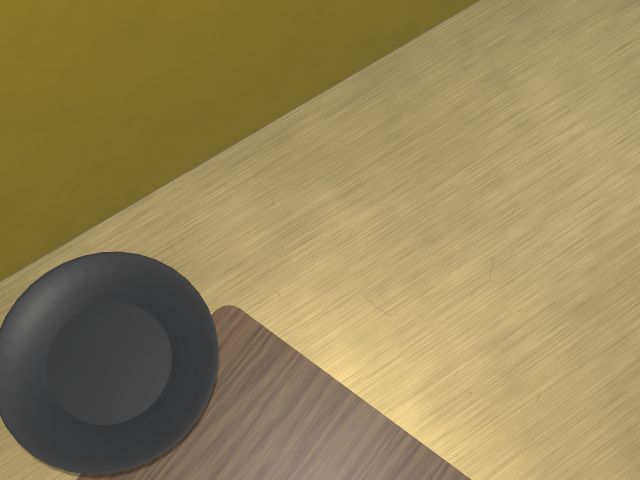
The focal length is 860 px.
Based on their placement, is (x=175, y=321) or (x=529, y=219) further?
(x=529, y=219)

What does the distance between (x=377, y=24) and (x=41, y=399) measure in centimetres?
70.0

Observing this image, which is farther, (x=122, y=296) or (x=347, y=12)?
(x=347, y=12)

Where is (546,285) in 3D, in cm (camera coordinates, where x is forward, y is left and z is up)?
(64.5, -17.0, -3.4)

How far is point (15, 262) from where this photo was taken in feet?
3.490

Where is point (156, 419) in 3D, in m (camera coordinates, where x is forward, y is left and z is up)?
(0.596, 0.113, -0.125)

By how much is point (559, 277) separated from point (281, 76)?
54.1 centimetres

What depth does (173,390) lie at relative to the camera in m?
0.605

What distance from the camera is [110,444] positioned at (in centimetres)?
58.8

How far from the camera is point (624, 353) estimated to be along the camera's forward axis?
2.056ft

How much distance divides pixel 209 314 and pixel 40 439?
142mm

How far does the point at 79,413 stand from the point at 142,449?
56 millimetres

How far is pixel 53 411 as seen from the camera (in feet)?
1.969

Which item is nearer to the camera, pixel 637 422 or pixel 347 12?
pixel 637 422

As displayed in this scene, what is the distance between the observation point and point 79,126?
0.907 m

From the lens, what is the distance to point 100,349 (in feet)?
2.031

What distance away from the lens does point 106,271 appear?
24.84 inches
